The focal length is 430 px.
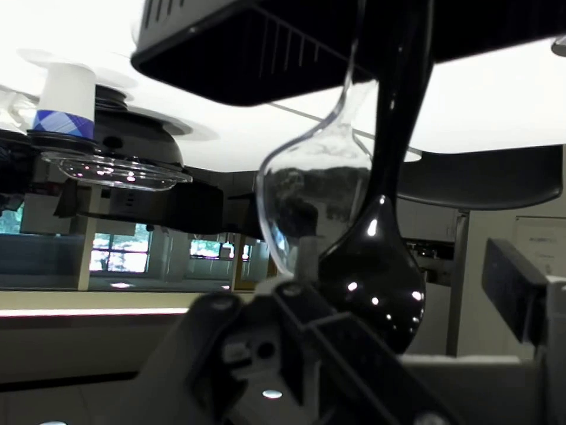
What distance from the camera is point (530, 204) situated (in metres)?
0.871

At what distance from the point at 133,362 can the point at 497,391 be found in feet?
14.696

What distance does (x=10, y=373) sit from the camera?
362.4cm

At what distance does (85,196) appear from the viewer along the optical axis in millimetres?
3549

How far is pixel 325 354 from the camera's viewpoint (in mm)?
89

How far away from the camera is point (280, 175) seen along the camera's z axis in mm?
172

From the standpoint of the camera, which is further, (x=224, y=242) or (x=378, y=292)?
(x=224, y=242)

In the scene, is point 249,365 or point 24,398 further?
point 24,398

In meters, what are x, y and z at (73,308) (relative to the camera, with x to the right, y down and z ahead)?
(-2.162, 0.996, 4.705)

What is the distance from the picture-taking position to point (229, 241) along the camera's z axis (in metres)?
6.276

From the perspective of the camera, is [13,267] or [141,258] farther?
[141,258]

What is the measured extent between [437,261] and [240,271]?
2848 millimetres

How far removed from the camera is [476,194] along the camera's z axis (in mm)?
964

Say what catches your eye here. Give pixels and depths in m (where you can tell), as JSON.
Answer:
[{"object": "black spoon", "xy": [382, 236], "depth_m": 0.152}, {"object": "clear spoon", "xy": [318, 183]}]

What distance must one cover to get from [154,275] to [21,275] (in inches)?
56.81

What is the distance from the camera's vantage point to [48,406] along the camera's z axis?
3.577m

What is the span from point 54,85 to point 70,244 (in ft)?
18.252

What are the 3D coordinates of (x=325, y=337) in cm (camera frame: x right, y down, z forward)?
(0.9, 2.7, 9.3)
